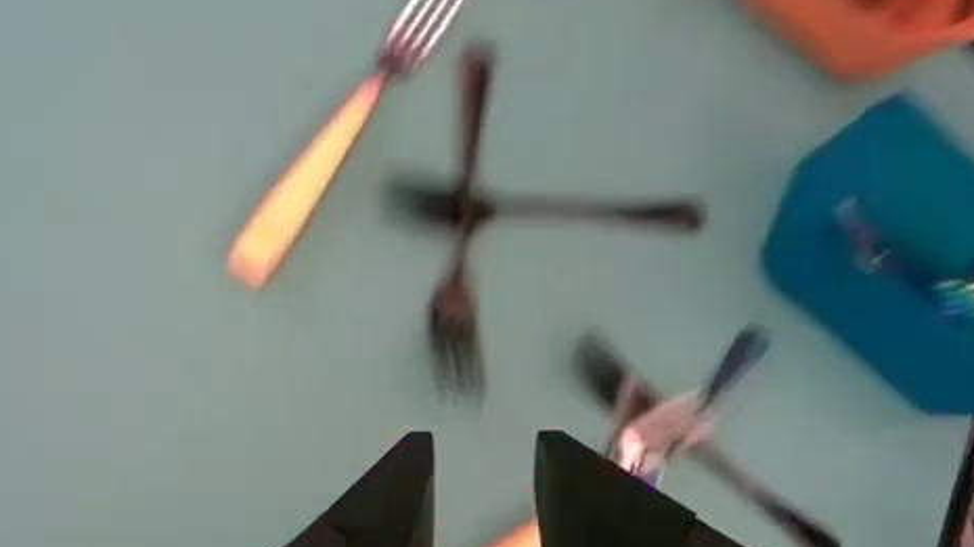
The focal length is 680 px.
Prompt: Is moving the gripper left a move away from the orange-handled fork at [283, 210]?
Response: no

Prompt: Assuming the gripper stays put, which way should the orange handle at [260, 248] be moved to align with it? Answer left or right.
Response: right

